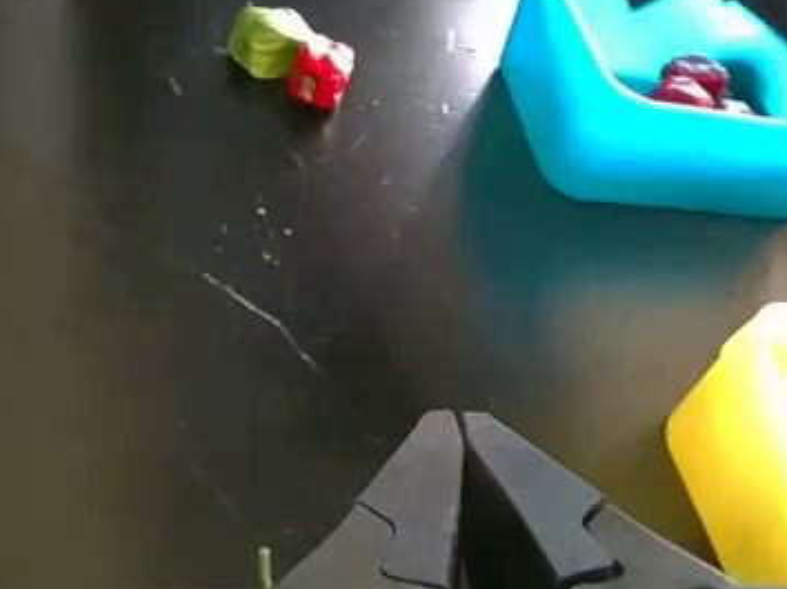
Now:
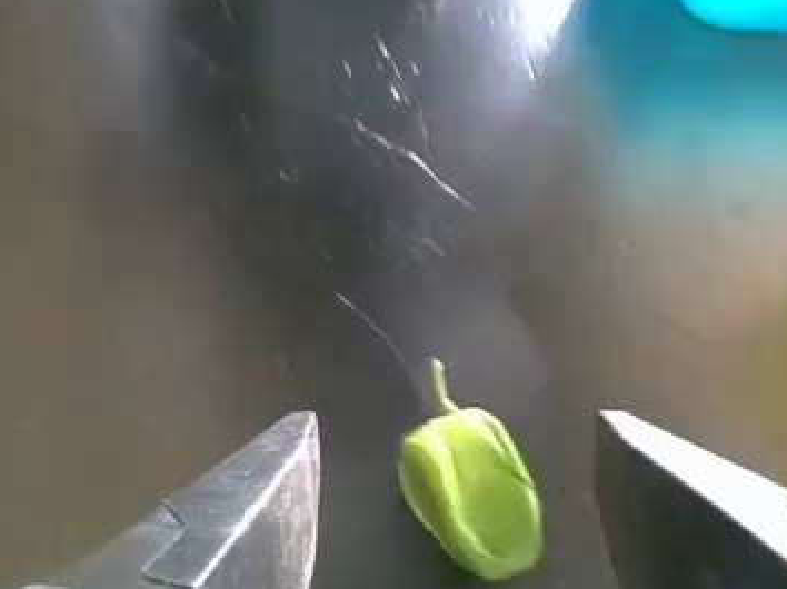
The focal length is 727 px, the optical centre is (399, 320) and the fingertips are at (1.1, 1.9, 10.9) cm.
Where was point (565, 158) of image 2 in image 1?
[418, 322]
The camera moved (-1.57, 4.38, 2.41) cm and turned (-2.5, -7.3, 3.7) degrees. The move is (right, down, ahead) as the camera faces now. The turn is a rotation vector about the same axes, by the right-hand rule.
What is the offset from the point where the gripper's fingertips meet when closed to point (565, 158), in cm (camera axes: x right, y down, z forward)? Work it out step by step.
Match in image 1: (418, 322)
Lens distortion: small
Without the rotation = (418, 322) rotated by (2.5, 7.3, -3.7) degrees = (511, 286)
Parallax in y = 286 - 158 = 128 px
Pixels from centre = 286 - 320 = -34 px
Depth = (focal length × move down - pixels from centre × move ahead) / parallax = (727 × 4.38 - (-34) × 2.41) / 128 = (3184.26 - (-81.94)) / 128 = 3266.2 / 128 = 25.5 cm
Right of the camera = (x - centre x) × depth / focal length = (565 - 399) × 25.5 / 727 = 5.8 cm
Down from the camera = (y - centre y) × depth / focal length = (158 - 320) × 25.5 / 727 = -5.7 cm
From the fingertips = (right, down, depth) - fingertips = (5.8, -5.7, 25.5) - (1.1, 1.9, 10.9) = (4.7, -7.6, 14.6) cm
Between the fingers? no
